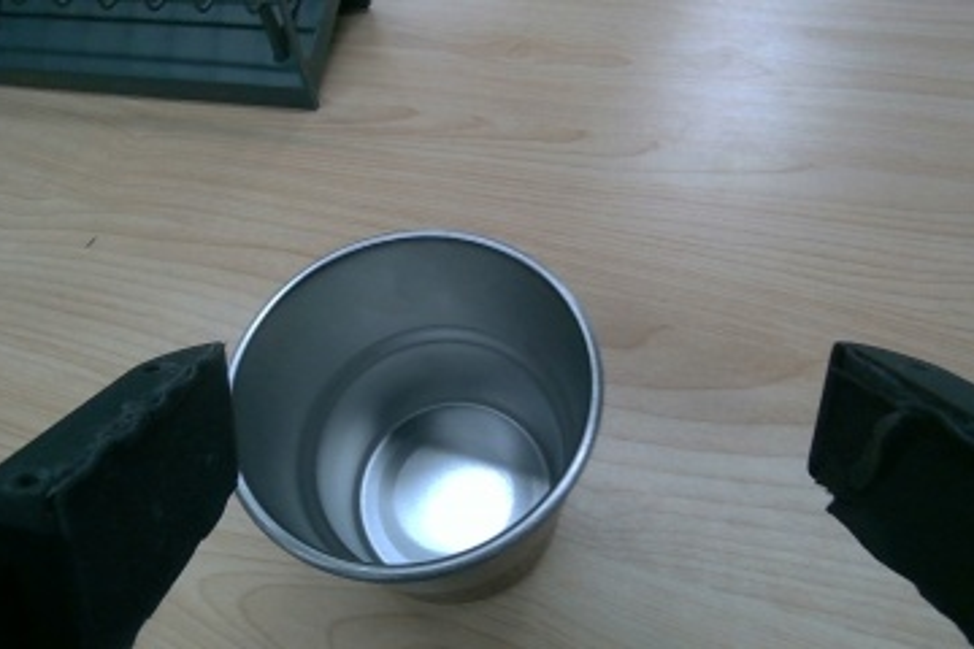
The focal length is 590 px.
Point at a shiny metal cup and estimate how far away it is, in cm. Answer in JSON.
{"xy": [415, 369], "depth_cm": 17.8}
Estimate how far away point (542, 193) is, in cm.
25.6
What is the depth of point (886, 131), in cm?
25.6
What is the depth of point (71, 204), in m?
0.281
